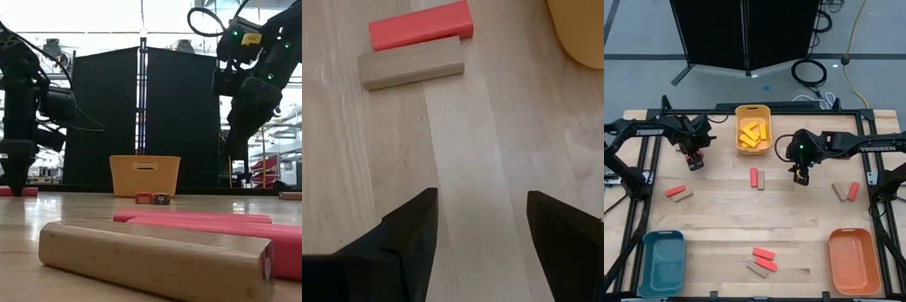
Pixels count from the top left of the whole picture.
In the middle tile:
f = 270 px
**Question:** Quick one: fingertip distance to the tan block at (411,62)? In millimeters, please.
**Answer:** About 131 millimeters.

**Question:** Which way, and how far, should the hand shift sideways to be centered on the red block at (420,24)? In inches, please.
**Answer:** Left: 1.5 inches.

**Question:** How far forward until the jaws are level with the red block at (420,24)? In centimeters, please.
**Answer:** About 12.7 centimeters.

